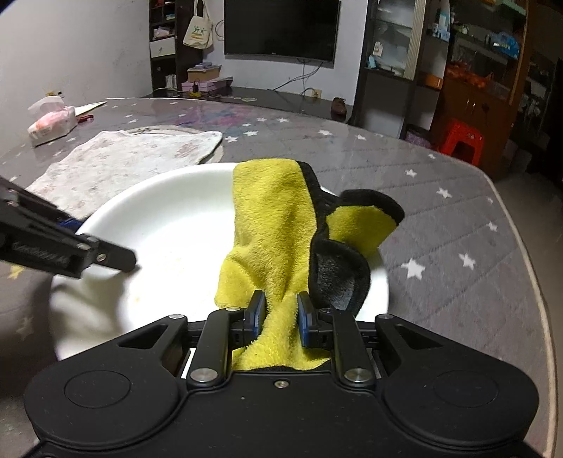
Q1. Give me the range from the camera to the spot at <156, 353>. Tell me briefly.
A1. The spot at <156, 353> lies at roughly 60 mm from the camera.

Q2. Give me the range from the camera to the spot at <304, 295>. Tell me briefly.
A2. The spot at <304, 295> lies at roughly 123 mm from the camera.

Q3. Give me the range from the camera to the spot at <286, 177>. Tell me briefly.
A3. The spot at <286, 177> lies at roughly 158 mm from the camera.

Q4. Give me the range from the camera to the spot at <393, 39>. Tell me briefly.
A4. The spot at <393, 39> lies at roughly 1327 mm from the camera.

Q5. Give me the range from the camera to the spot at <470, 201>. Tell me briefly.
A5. The spot at <470, 201> lies at roughly 313 mm from the camera.

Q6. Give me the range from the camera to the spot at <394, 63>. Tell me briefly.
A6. The spot at <394, 63> lies at roughly 1381 mm from the camera.

